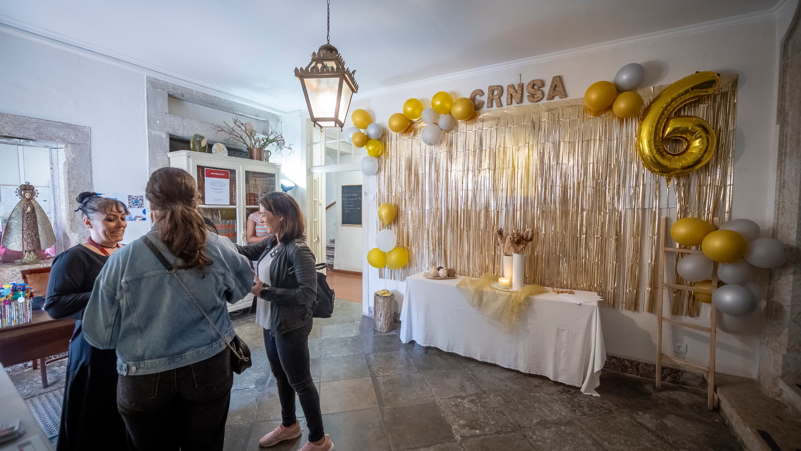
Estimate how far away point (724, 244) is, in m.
2.168
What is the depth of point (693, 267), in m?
2.367
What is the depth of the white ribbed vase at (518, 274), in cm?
285.0
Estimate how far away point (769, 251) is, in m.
2.084
